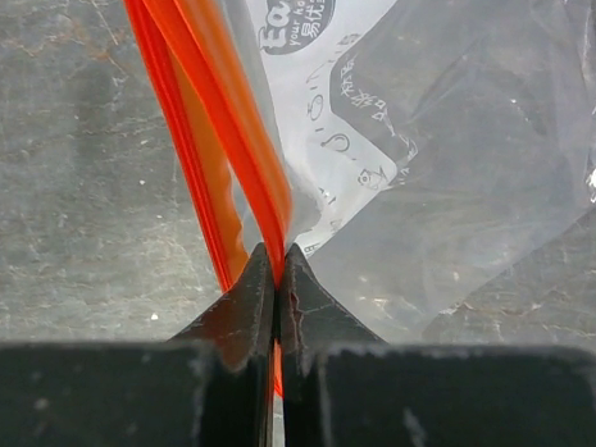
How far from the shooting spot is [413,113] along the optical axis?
0.30 meters

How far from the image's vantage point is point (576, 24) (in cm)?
28.5

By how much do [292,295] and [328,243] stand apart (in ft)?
0.74

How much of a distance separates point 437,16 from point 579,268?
7.04 inches

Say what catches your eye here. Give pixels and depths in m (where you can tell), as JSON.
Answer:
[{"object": "white label", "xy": [330, 37], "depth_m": 0.299}, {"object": "zipper strip", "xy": [210, 50]}]

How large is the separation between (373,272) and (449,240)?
52 mm

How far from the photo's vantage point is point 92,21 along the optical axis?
12.35 inches

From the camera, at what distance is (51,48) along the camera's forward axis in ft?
1.05

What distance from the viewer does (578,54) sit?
28.8cm

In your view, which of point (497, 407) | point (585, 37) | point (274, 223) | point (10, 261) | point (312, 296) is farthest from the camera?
point (10, 261)

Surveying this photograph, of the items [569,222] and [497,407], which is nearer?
[497,407]

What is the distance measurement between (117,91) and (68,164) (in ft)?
0.20

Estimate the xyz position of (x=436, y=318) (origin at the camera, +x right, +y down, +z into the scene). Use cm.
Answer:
(9.0, 6.2, 33.4)

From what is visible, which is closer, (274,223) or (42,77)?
(274,223)

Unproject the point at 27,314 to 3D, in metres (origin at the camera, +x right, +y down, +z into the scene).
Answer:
(-0.200, 0.067, 0.367)

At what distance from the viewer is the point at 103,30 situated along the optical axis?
31.4cm

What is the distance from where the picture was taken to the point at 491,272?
32.3 cm

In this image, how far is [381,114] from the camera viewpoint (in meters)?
0.30
